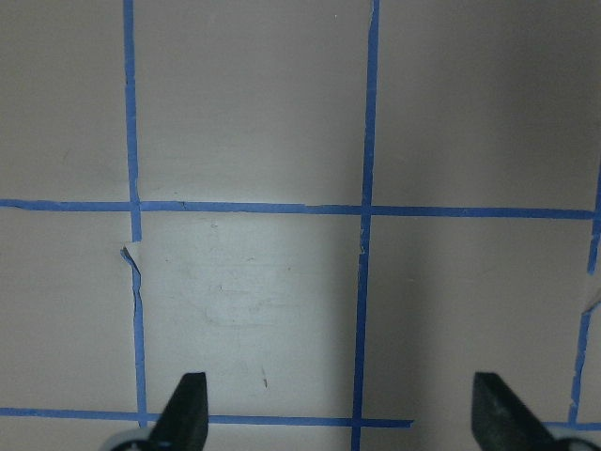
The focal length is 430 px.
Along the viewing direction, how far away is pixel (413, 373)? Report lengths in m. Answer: 0.479 meters
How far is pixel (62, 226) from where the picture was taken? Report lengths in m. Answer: 0.459 meters
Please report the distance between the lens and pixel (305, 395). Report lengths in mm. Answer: 484 millimeters
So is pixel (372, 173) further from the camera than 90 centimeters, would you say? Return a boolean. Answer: false
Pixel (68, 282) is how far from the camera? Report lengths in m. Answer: 0.468 meters
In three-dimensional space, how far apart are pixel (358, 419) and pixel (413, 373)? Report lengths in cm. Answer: 8.2 centimeters
